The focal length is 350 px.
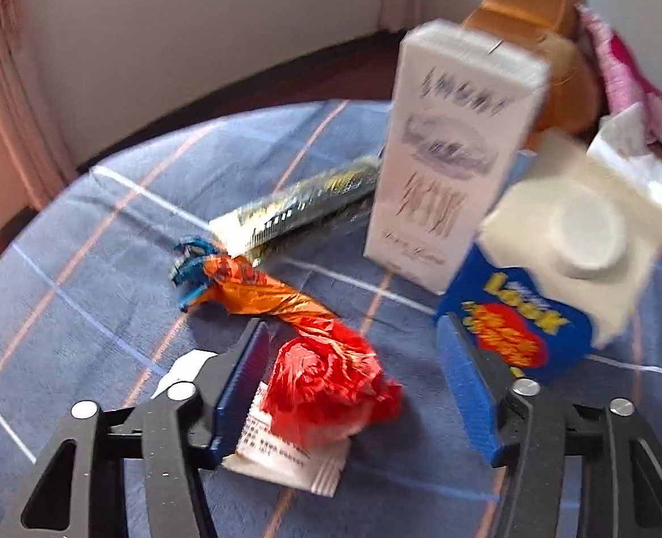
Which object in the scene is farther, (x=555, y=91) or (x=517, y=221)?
(x=555, y=91)

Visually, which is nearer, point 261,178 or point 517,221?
point 517,221

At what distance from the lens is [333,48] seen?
170.9 centimetres

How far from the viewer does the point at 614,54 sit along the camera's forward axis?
25.60 inches

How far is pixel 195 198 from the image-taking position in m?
0.220

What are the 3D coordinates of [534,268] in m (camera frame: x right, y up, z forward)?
(0.077, -0.001, 0.117)

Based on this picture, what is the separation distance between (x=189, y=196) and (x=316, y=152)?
9.8cm

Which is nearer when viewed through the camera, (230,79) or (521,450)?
(521,450)

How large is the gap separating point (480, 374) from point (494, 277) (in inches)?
2.58

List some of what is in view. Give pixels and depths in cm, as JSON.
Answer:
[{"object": "brown sofa", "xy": [524, 3], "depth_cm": 70.5}, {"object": "orange wrapper", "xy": [252, 288], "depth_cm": 16.8}, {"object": "blue Look carton", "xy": [524, 315], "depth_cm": 13.4}, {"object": "white sachet", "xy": [286, 457], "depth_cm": 12.3}, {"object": "crumpled red wrapper", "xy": [326, 389], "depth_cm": 11.7}, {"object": "white milk carton", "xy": [444, 168], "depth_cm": 13.5}]

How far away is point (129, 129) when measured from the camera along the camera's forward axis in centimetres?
109.9

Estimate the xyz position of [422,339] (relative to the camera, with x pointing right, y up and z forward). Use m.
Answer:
(0.047, -0.037, 0.175)

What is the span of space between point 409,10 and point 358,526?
8.051ft

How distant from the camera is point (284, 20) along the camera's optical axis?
133.6cm

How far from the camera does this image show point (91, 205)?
208mm

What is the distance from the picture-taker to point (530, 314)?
131mm

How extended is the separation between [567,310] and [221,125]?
27.5 centimetres

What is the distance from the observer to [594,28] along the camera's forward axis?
653mm
